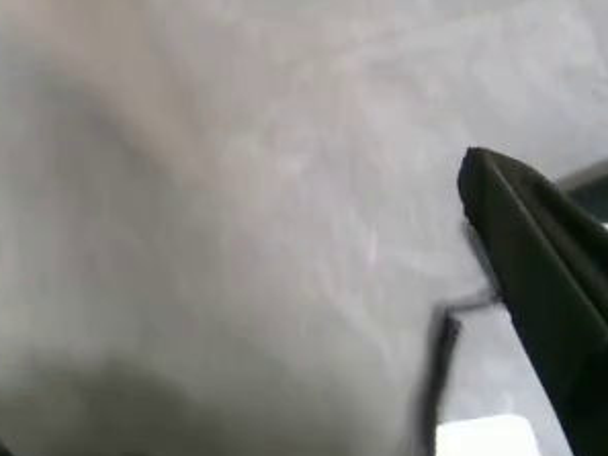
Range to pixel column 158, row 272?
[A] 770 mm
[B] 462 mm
A

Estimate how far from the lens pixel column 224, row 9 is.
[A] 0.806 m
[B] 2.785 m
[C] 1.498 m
A

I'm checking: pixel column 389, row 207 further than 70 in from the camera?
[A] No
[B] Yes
A

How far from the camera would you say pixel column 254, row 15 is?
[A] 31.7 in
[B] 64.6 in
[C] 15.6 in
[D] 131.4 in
A

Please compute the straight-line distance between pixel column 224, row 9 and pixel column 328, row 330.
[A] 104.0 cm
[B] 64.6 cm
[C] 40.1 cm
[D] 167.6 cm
C

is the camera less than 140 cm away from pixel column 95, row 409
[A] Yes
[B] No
A

